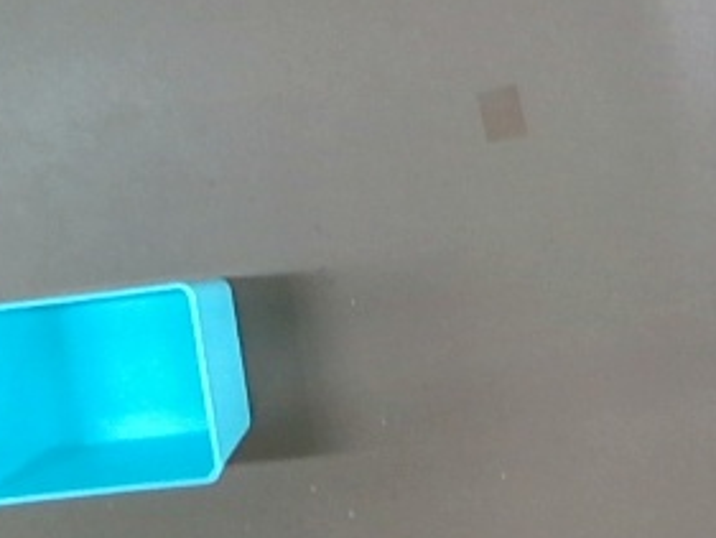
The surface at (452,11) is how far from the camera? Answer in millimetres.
559mm.
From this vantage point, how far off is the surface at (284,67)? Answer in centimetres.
58.6cm.
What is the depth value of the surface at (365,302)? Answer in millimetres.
595mm.
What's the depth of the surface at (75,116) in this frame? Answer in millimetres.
618mm.
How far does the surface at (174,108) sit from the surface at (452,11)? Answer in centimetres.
17.4cm.
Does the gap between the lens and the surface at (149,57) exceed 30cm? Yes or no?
Yes.
